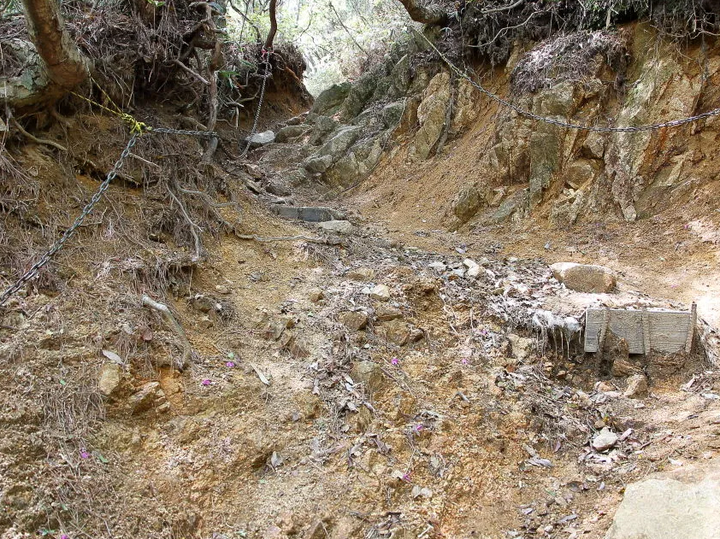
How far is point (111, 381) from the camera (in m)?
2.891
